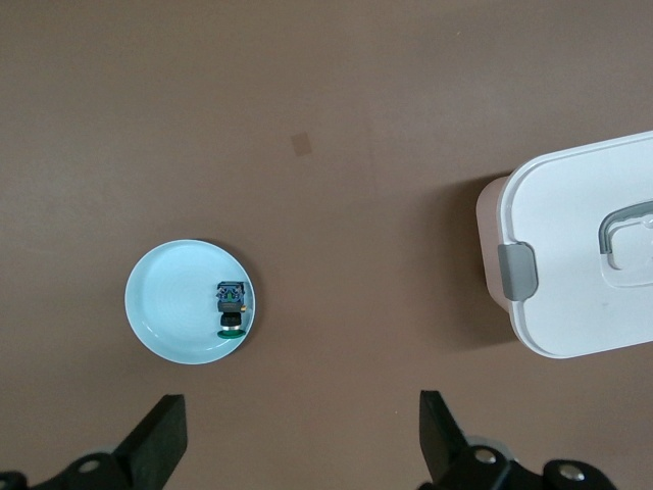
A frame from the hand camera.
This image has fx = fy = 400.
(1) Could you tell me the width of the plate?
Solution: approximately 18.1cm
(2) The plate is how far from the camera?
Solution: approximately 57.4cm
